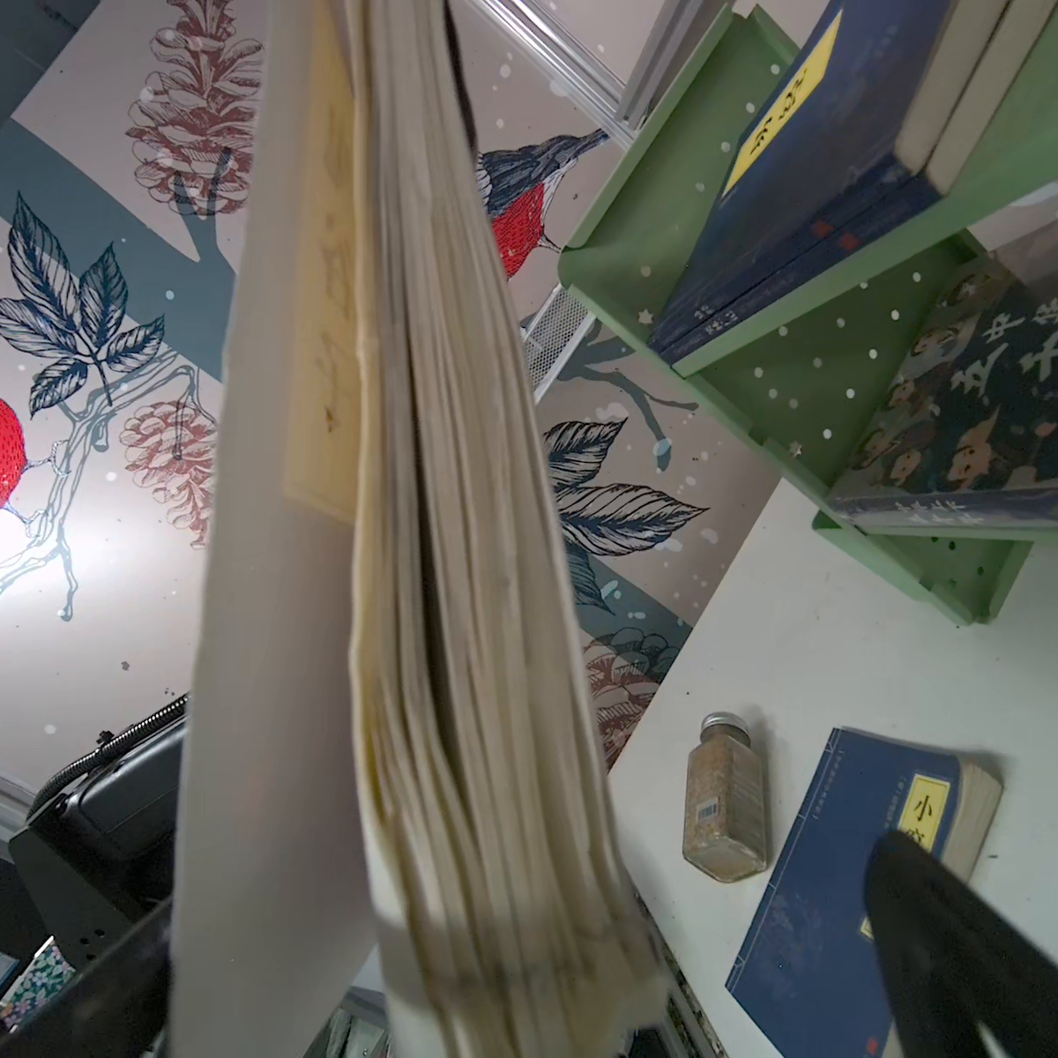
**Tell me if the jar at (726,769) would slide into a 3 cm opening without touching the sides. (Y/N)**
N

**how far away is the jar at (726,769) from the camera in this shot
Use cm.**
~47.1 cm

